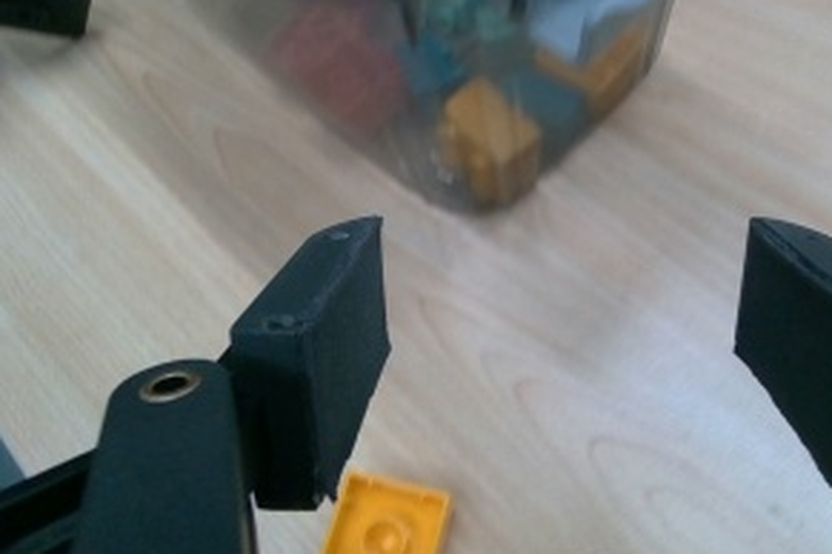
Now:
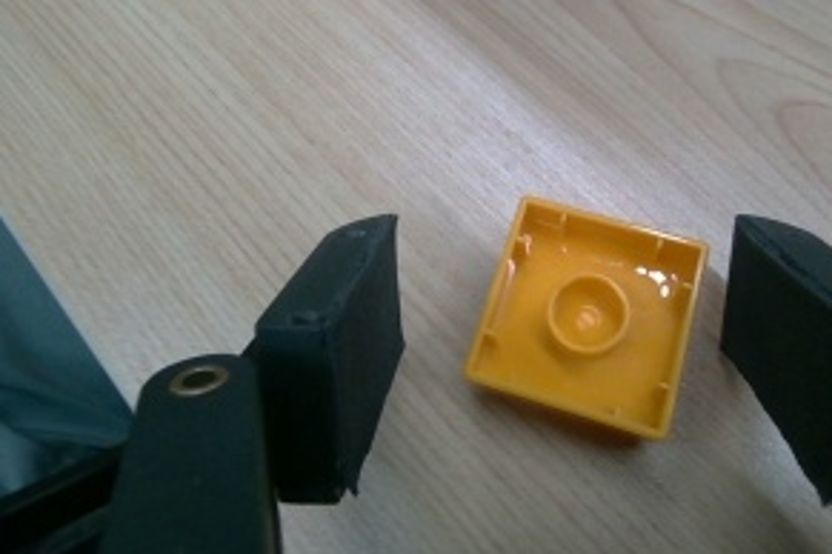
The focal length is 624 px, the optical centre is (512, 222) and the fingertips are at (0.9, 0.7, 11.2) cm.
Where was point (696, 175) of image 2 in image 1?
[464, 435]
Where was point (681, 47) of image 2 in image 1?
[462, 344]
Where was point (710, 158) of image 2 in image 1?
[474, 421]
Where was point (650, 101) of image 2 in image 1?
[440, 383]
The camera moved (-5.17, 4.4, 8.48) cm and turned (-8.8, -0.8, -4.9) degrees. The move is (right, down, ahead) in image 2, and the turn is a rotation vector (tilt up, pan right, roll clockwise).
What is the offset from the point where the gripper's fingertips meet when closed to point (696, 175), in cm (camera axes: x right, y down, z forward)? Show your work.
In image 1: (464, 435)
Lens distortion: small
With the camera's turn undone = (464, 435) rotated by (8.8, 0.8, 4.9) degrees = (461, 328)
Disparity in x = 461 − 696 = -235 px
Pixels from centre = 461 − 512 = -51 px
Depth = (focal length × move right − pixels from centre × move ahead) / disparity = (624 × (-5.17) − (-51) × 8.48) / (-235) = (-3226.08 − (-432.48)) / (-235) = -2793.6 / (-235) = 11.9 cm
Right of the camera = (x − centre x) × depth / focal length = (696 − 512) × 11.9 / 624 = 3.5 cm
Down from the camera = (y − centre y) × depth / focal length = (175 − 222) × 11.9 / 624 = -0.9 cm
From the fingertips = (right, down, depth) − fingertips = (3.5, -0.9, 11.9) − (0.9, 0.7, 11.2) = (2.6, -1.6, 0.7) cm
Between the fingers? maybe
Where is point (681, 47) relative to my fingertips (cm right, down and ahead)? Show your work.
In image 1: (462, 344)
Lens distortion: small
With the camera's turn undone = (462, 344) rotated by (8.8, 0.8, 4.9) degrees = (466, 242)
Disparity in x = 466 − 681 = -215 px
Pixels from centre = 466 − 512 = -46 px
Depth = (focal length × move right − pixels from centre × move ahead) / disparity = (624 × (-5.17) − (-46) × 8.48) / (-215) = (-3226.08 − (-390.08)) / (-215) = -2836 / (-215) = 13.2 cm
Right of the camera = (x − centre x) × depth / focal length = (681 − 512) × 13.2 / 624 = 3.6 cm
Down from the camera = (y − centre y) × depth / focal length = (47 − 222) × 13.2 / 624 = -3.7 cm
From the fingertips = (right, down, depth) − fingertips = (3.6, -3.7, 13.2) − (0.9, 0.7, 11.2) = (2.7, -4.4, 2.0) cm
Between the fingers? no
